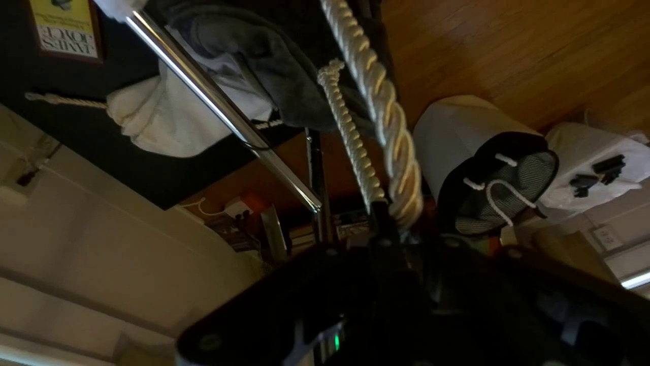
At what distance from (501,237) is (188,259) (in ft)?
4.255

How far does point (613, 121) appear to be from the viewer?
5.172ft

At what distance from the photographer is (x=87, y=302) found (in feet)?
3.654

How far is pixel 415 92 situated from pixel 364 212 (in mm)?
553

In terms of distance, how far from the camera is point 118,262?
126.1 cm

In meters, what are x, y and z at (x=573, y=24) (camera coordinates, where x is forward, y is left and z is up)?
(1.244, -0.818, 0.535)

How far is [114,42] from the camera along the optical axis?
0.700 meters

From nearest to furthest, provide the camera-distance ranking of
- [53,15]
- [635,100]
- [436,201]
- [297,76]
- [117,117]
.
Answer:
[297,76]
[53,15]
[117,117]
[436,201]
[635,100]

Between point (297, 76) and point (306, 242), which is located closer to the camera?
point (297, 76)

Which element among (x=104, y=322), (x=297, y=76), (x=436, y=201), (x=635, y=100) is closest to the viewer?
(x=297, y=76)

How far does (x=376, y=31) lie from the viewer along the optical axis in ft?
2.247

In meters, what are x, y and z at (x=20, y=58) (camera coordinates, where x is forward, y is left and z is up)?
(0.696, 0.574, 0.236)

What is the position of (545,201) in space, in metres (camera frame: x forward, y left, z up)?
(1.476, -0.862, -0.067)

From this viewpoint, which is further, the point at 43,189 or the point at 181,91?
the point at 43,189

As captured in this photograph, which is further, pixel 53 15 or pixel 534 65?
pixel 534 65

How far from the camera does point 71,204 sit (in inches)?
47.67

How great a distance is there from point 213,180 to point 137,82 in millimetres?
297

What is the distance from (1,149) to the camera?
1102 millimetres

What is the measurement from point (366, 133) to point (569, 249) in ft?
5.145

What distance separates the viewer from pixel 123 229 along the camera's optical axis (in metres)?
1.342

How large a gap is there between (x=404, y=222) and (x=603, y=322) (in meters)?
0.071

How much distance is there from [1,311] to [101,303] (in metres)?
0.270

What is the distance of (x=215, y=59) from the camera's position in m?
0.477
